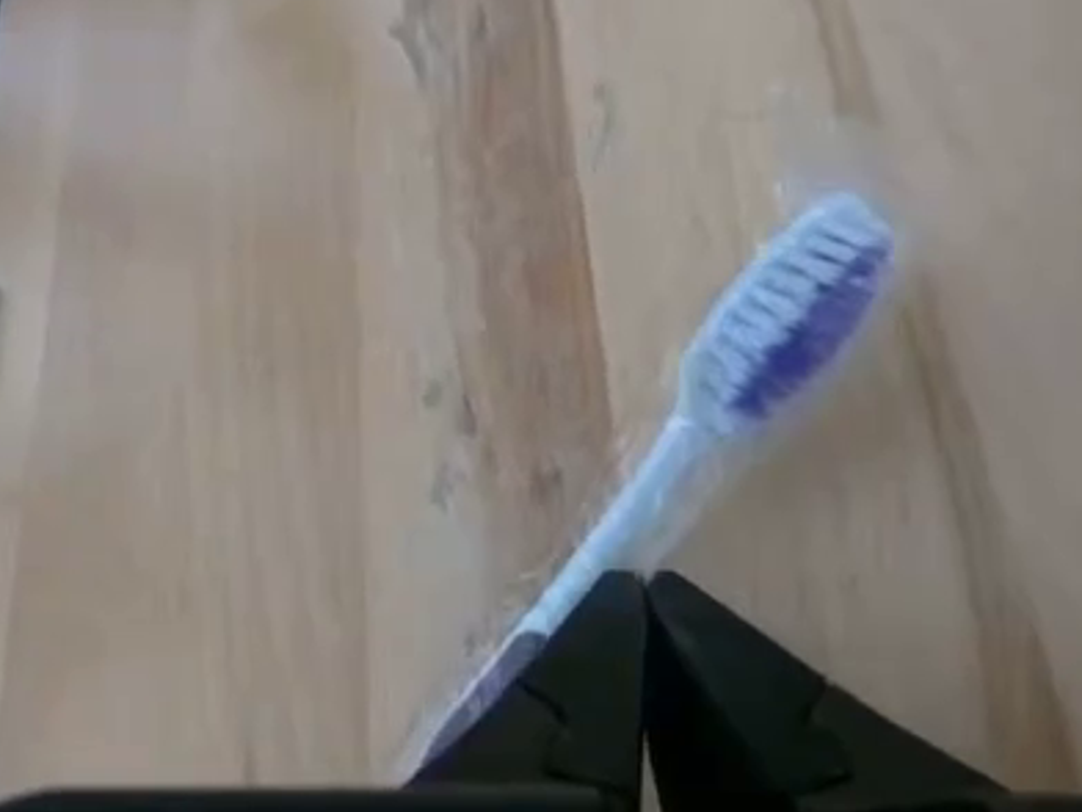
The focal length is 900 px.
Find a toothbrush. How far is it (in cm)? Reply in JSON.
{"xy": [782, 324], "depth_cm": 12.4}
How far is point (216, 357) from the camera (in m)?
0.18
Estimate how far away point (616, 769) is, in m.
0.06
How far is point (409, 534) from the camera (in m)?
0.15
